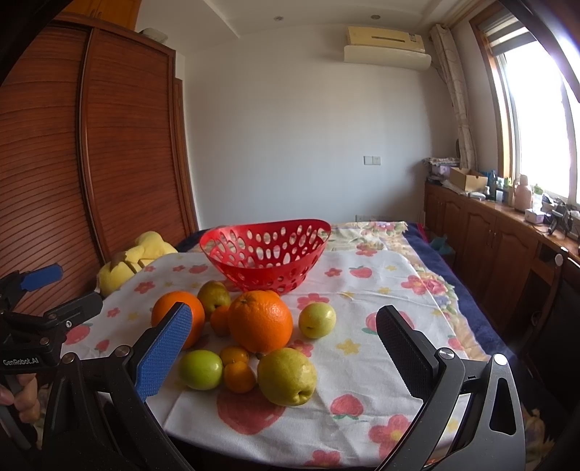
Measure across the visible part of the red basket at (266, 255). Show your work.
True span ~ 17.3 cm
Edge pixels: (213, 264), (321, 253)
Span in the image = sqrt((321 - 213)**2 + (264 - 253)**2) = 109 px
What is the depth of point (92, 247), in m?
0.716
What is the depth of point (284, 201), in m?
2.301
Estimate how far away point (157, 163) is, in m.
1.112
